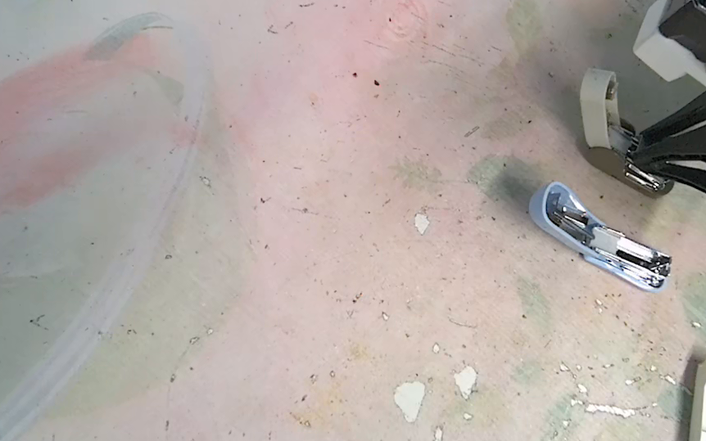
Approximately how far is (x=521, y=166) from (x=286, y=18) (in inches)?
7.44

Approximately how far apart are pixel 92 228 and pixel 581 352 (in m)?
0.30

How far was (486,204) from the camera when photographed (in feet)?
1.18

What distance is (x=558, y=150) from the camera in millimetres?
370

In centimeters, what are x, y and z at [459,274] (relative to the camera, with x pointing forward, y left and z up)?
(34.8, -6.9, -3.2)

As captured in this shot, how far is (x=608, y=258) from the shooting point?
344mm

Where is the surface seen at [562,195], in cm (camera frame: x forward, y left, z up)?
(34.7, -13.8, 1.4)

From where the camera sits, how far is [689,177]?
299 millimetres

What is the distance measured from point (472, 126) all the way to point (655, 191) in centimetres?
13.4

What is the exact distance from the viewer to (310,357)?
33.4 cm

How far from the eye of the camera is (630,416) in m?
0.33

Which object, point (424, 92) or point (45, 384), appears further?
point (424, 92)

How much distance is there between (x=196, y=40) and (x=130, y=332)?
0.18 meters

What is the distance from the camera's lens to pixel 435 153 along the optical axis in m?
0.37

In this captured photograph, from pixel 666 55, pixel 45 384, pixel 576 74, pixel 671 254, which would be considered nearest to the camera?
pixel 666 55

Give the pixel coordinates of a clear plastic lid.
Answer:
[45,242]

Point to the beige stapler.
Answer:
(602,105)

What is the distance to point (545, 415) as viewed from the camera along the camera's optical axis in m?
0.33

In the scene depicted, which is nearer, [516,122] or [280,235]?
[280,235]
